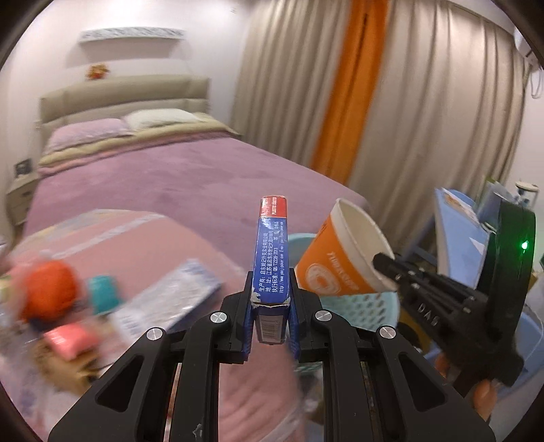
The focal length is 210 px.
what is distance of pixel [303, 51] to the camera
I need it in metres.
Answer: Maybe 1.46 m.
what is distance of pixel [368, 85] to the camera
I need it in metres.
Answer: Maybe 1.33 m.
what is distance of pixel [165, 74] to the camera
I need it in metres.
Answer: Maybe 1.53 m.
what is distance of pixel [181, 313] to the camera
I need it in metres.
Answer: Maybe 0.18 m.
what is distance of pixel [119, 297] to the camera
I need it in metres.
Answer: Maybe 0.20 m.
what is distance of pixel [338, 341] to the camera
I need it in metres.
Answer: Maybe 0.06 m.
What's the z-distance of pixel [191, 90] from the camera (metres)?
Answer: Pixel [191, 90] sits about 1.77 m away.
